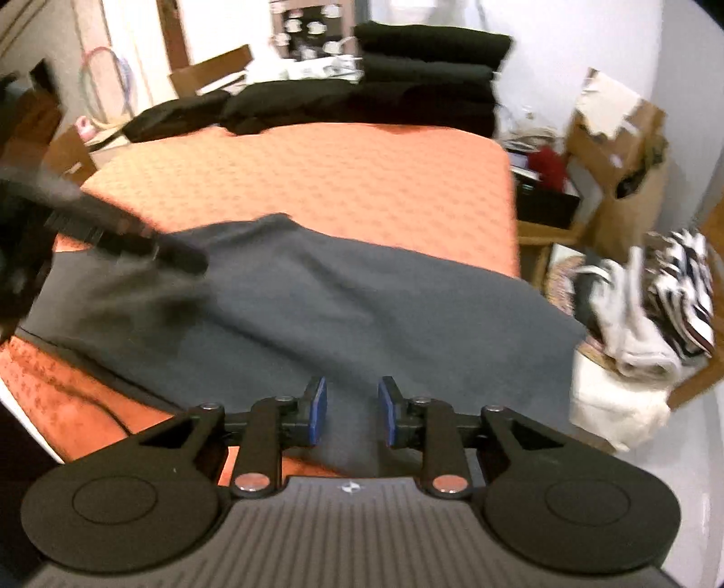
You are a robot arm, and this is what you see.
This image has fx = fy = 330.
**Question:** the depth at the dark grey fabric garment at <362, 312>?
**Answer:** It's about 24.0 cm away.

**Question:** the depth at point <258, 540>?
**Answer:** It's about 4.3 cm away.

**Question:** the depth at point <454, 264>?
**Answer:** It's about 25.1 cm away.

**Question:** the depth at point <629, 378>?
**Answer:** It's about 53.1 cm away.

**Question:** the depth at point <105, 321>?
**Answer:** It's about 25.4 cm away.

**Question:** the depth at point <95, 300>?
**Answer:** It's about 26.9 cm away.

